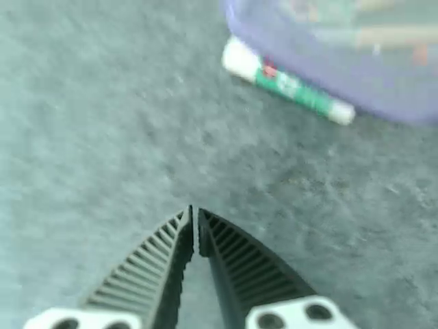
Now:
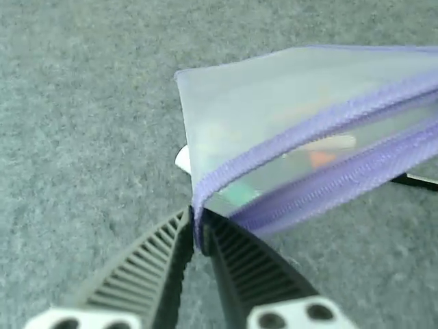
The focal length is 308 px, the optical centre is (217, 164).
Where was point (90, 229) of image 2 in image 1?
[125, 135]
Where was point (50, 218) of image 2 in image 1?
[79, 121]
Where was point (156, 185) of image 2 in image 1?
[205, 87]
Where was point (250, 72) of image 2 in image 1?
out of view
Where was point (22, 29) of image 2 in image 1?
out of view
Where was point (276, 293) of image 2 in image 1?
on the gripper
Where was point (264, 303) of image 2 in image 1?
on the gripper
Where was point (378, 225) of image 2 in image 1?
out of view
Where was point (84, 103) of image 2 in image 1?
out of view
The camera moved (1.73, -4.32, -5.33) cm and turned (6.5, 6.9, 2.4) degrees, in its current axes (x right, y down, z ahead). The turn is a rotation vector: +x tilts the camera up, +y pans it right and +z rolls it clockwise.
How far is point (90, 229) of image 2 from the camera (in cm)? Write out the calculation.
In image 1: (125, 135)
Lens distortion: small
Without the rotation = (125, 135) rotated by (-6.5, -6.9, -2.4) degrees = (83, 174)
Disparity in y = 174 - 229 = -55 px
Pixels from centre = 174 - 164 = 10 px
Depth = (focal length * move down - pixels from centre * move ahead) / disparity = (308 * (-4.32) - 10 * (-5.33)) / (-55) = (-1330.56 - (-53.3)) / (-55) = -1277.26 / (-55) = 23.2 cm
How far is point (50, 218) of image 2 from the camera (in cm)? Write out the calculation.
In image 1: (79, 121)
Lens distortion: small
Without the rotation = (79, 121) rotated by (-6.5, -6.9, -2.4) degrees = (32, 162)
Disparity in y = 162 - 218 = -56 px
Pixels from centre = 162 - 164 = -2 px
Depth = (focal length * move down - pixels from centre * move ahead) / disparity = (308 * (-4.32) - (-2) * (-5.33)) / (-56) = (-1330.56 - 10.66) / (-56) = -1341.22 / (-56) = 24.0 cm
